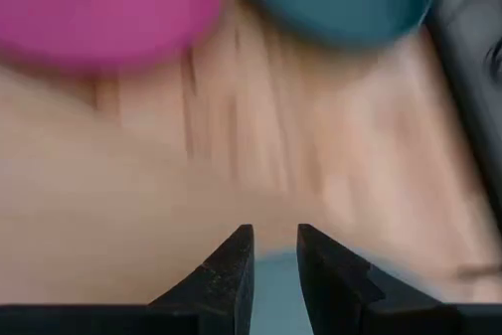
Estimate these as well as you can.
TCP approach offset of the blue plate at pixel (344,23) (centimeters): 25.2
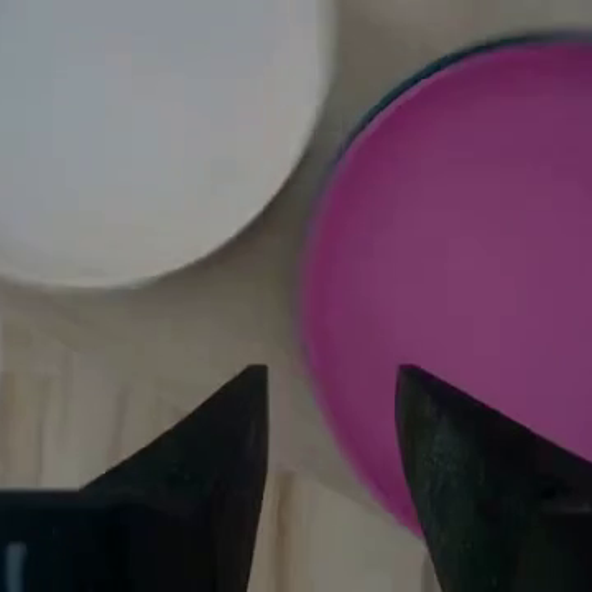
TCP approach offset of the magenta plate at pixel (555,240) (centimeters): 11.3
